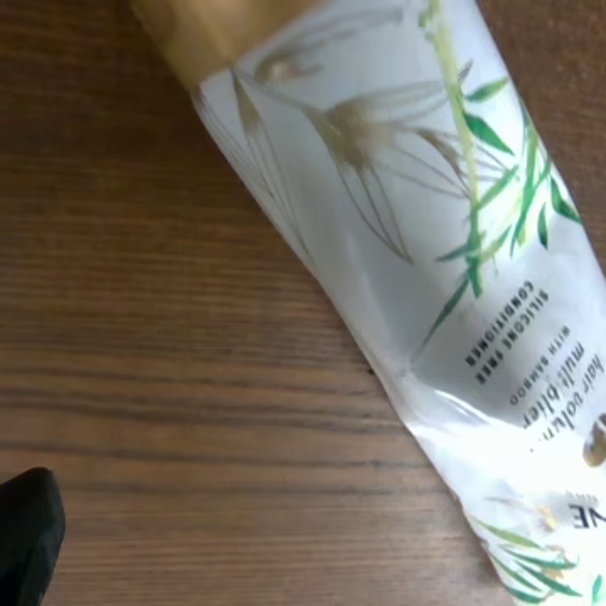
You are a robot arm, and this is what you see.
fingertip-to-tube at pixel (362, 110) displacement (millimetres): 5 right, 63 up, 18 forward
